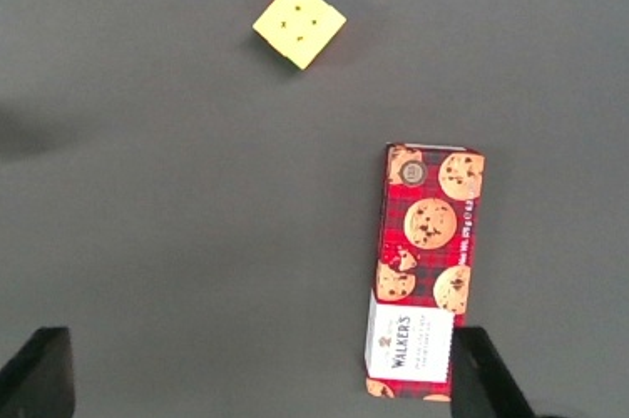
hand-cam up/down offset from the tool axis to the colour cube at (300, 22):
Up: 83 millimeters.
